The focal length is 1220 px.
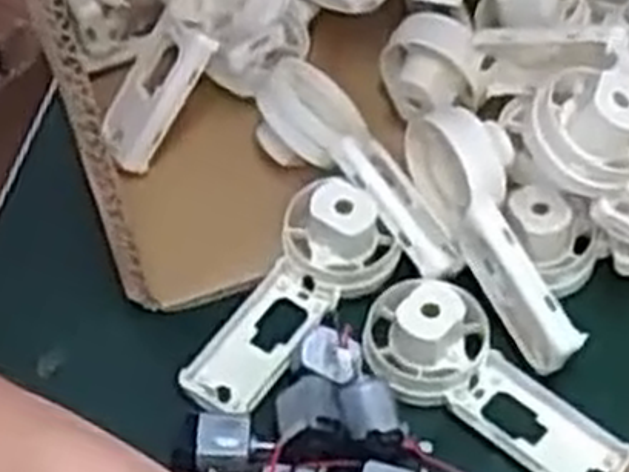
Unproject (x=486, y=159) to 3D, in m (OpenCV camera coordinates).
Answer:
(0.055, -0.024, 0.392)

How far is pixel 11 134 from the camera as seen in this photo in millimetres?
1045

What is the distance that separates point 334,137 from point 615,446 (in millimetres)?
135

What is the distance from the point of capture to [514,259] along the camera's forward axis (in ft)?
1.258

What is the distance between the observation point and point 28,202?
1.474ft

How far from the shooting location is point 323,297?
40.1 centimetres

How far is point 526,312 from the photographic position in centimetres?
37.9

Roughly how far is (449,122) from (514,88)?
40 millimetres

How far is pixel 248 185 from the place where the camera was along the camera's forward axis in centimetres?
43.0

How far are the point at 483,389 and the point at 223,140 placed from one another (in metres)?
0.131

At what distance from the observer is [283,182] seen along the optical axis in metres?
0.429

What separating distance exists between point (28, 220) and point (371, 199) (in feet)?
0.433

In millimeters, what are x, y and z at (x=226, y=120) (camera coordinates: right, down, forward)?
(-31, -41, 445)

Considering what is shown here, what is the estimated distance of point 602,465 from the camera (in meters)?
0.368

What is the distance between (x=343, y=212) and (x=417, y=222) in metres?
0.027

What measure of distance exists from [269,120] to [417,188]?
0.054 metres

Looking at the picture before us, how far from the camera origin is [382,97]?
45.3 centimetres

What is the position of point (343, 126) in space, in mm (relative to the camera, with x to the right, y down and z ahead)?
(10, -36, 415)
